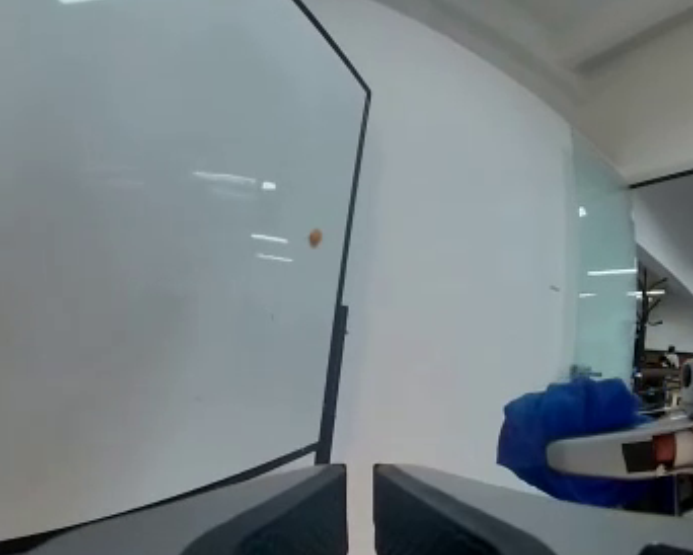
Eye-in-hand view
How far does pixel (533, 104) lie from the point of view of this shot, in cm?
roughly 146.0 cm
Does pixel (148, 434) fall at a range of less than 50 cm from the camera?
yes
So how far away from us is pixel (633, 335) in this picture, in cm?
roughly 153.8 cm
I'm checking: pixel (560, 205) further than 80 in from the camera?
no
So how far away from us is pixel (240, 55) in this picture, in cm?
roughly 42.8 cm
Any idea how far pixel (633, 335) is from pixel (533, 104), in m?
roughly 1.627 m
